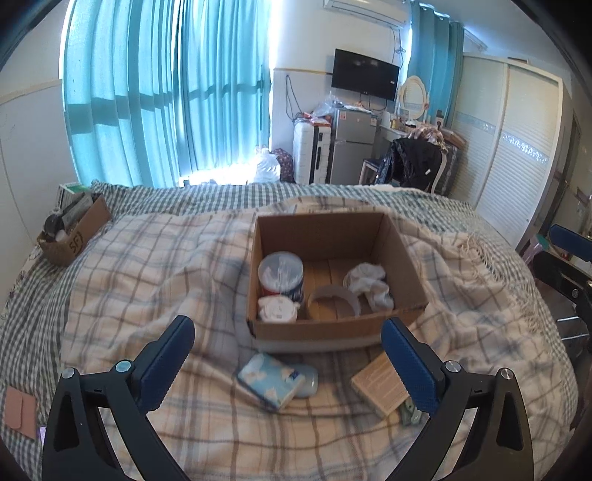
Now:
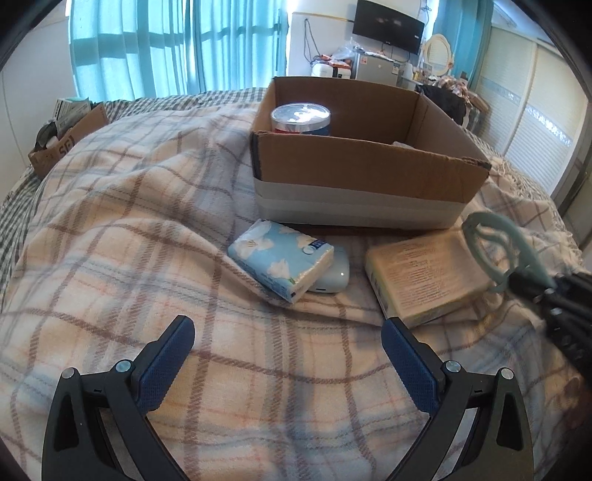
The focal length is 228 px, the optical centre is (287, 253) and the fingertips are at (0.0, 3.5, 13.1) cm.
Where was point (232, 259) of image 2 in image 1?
[241, 385]
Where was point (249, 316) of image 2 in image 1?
[255, 417]
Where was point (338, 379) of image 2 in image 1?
[310, 447]
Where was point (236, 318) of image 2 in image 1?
[248, 418]
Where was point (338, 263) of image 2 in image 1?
[309, 379]
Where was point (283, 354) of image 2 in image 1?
[277, 436]
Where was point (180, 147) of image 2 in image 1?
[187, 283]
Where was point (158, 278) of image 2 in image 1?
[199, 401]
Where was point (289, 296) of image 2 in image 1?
[278, 408]
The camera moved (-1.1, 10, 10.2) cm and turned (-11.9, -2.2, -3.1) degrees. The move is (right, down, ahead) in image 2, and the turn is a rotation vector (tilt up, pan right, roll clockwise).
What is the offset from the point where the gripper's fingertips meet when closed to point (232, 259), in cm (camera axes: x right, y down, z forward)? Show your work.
Same point in image 1: (241, 385)
Lens distortion: too large to triangulate
Estimated depth ≈ 18.2 cm
Right of the camera = (x - centre x) × depth / focal length = (232 - 287) × 18.2 / 228 = -4.4 cm
Down from the camera = (y - centre y) × depth / focal length = (259 - 253) × 18.2 / 228 = 0.5 cm
Offset = (right, down, depth) - fingertips = (-4.4, 0.5, 18.2) - (0.0, 3.5, 13.1) = (-4.4, -3.0, 5.1) cm
Would closing now pinch that exact spot? no
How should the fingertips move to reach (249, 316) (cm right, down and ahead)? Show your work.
Same point in image 1: (255, 417)
Lens distortion: too large to triangulate
Estimated depth ≈ 15.3 cm
Right of the camera ≈ -2.6 cm
Down from the camera ≈ 4.4 cm
Offset = (right, down, depth) - fingertips = (-2.6, 4.4, 15.3) - (0.0, 3.5, 13.1) = (-2.6, 0.9, 2.2) cm
Would closing now pinch that exact spot? no
